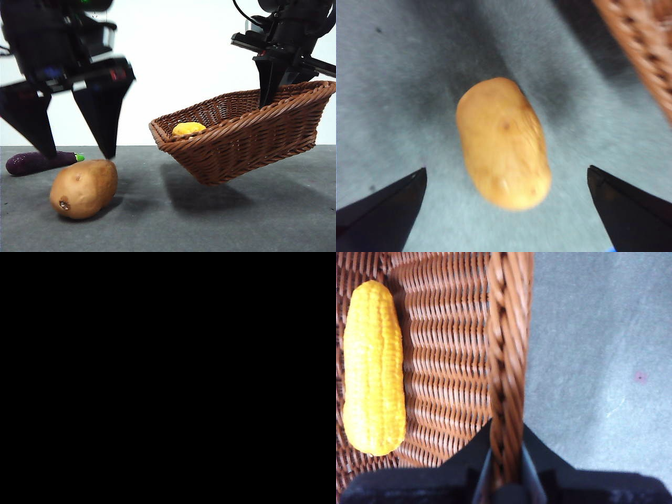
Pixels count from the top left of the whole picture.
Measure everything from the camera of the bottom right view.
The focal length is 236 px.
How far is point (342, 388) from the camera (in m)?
0.215
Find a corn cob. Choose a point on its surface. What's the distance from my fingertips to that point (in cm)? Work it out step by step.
Where the fingertips would meet: pixel (509, 434), depth ≈ 12.3 cm
Corn cob: pixel (372, 367), depth ≈ 19.1 cm
Ahead = object depth − fingertip depth = 19.1 − 12.3 = 6.8 cm
Right of the fingertips ≈ -11.0 cm
Down from the fingertips ≈ -3.8 cm
Total distance = √(ahead² + right² + down²) = √(6.8² + (-11.0)² + (-3.8)²) = 13.5 cm
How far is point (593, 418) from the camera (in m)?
0.236
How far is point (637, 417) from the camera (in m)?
0.227
